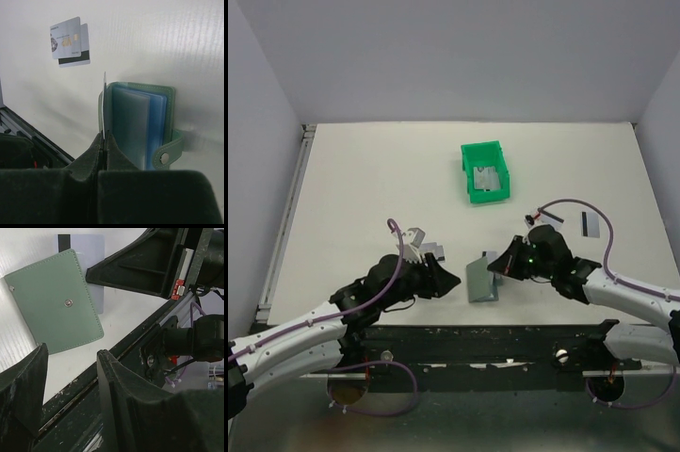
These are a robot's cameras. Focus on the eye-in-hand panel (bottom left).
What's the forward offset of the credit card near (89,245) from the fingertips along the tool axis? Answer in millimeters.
120 mm
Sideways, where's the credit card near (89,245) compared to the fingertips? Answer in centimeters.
Right: 1.4 cm
